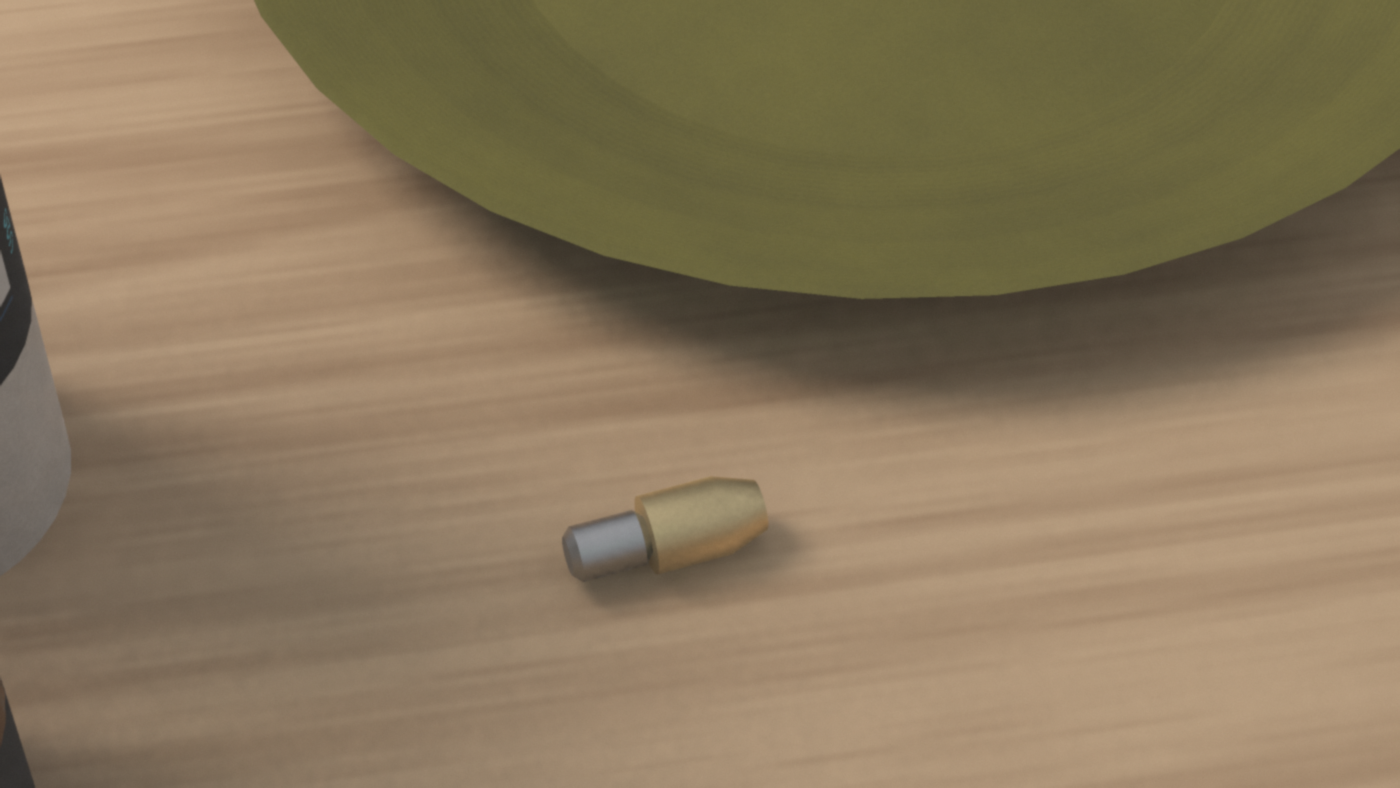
How far is the surface at (350,112) to the plug at (669,529)?
[A] 7.3 centimeters
[B] 10.6 centimeters
-> B
Report the depth value at the plug at (669,529).
[A] 51.6 centimeters
[B] 72.6 centimeters
-> A
depth of the surface at (350,112)
[A] 56.4 centimeters
[B] 110.7 centimeters
[C] 217.4 centimeters
[D] 28.7 centimeters
-> A
